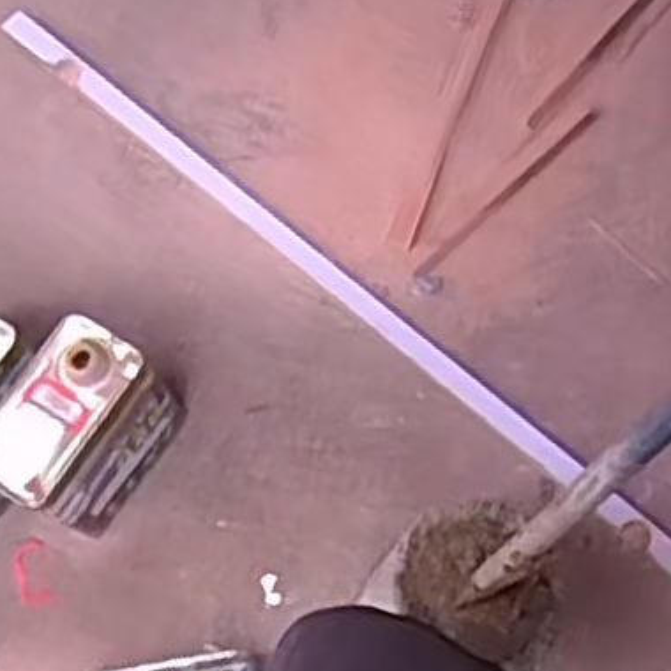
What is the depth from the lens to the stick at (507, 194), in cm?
150.7
